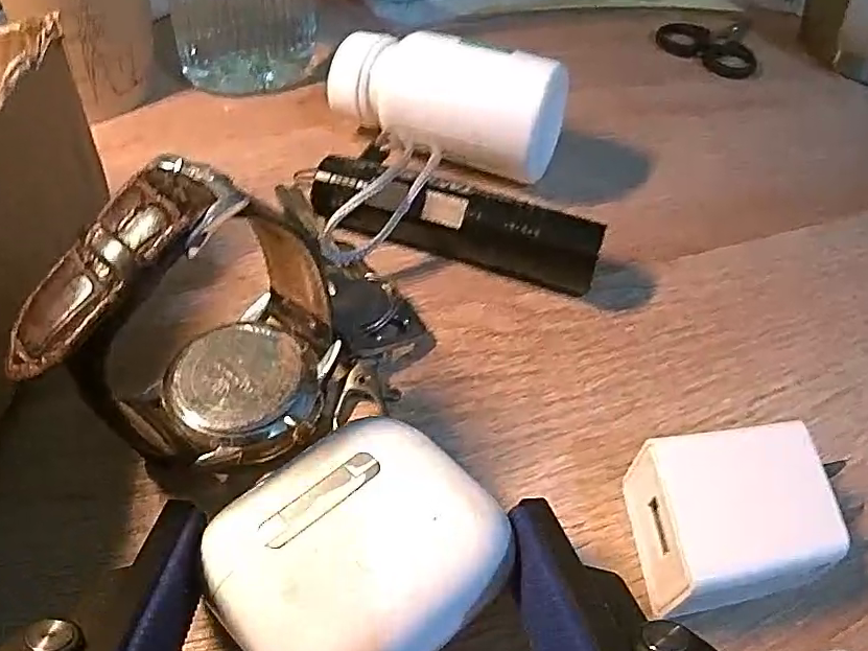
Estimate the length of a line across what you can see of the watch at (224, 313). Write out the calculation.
Actual size ≈ 5.6 cm
Endpoints: (133, 445), (289, 220)
Size in the image = √((289 - 133)² + (445 - 220)²) = 274 px
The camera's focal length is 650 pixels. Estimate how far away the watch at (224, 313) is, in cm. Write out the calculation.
Distance from the camera = focal length · actual size / size in the image = 650 · 5.6 / 274 = 13.3 cm
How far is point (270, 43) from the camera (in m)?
0.25
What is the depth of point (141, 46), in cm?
24.5
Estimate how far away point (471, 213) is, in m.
0.17
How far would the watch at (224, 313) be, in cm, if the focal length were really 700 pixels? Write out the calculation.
Distance from the camera = focal length · actual size / size in the image = 700 · 5.6 / 274 = 14.3 cm
